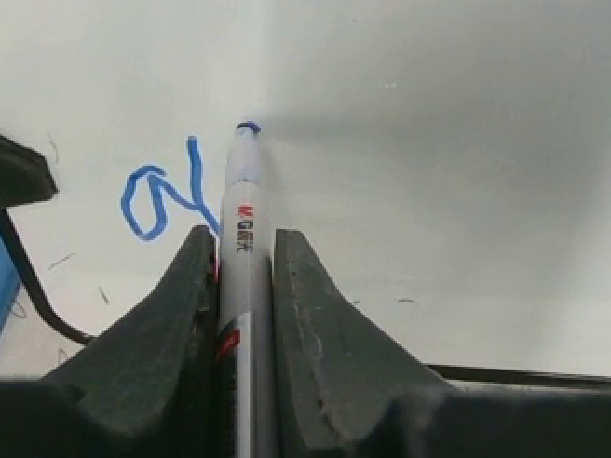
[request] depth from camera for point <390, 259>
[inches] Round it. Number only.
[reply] 9
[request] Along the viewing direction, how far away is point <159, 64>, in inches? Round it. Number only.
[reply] 7
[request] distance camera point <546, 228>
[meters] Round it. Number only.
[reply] 0.20
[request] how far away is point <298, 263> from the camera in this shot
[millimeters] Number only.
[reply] 123
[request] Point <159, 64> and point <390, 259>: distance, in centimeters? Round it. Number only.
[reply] 8
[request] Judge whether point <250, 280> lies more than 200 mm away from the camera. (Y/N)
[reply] N
